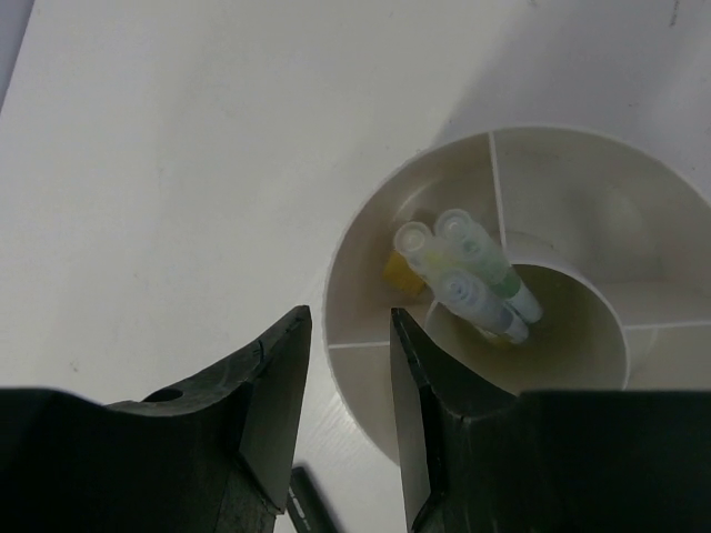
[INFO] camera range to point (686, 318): 14.1 centimeters.
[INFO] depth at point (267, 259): 28.5 centimeters.
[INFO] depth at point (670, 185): 14.2 centimeters.
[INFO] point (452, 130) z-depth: 24.2 centimeters.
